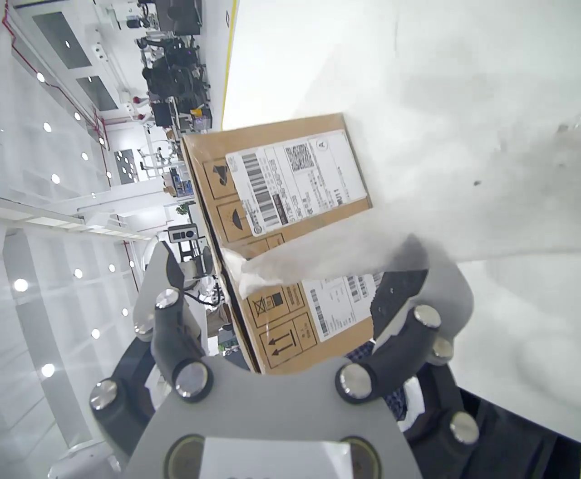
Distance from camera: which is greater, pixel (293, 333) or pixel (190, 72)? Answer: Pixel (190, 72)
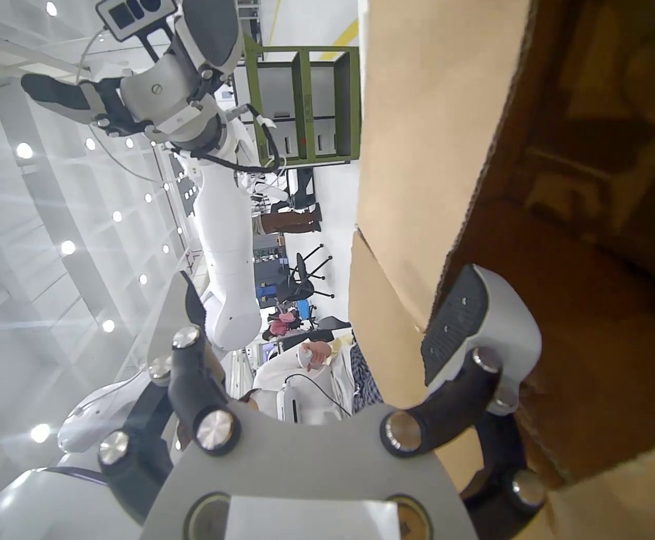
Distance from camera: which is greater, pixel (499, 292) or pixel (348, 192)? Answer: Pixel (348, 192)
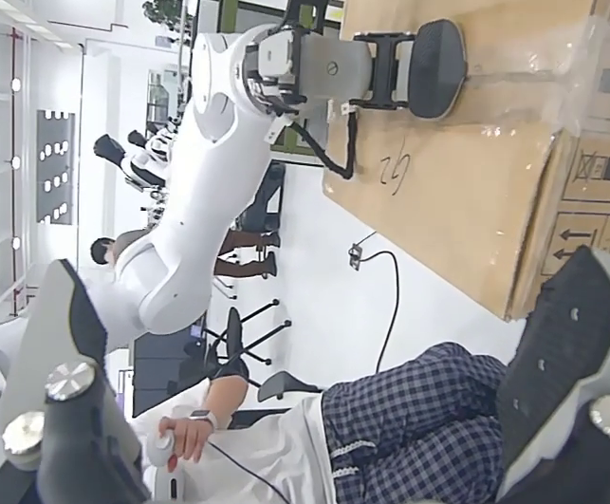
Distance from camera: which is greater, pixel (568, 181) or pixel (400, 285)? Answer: Pixel (400, 285)
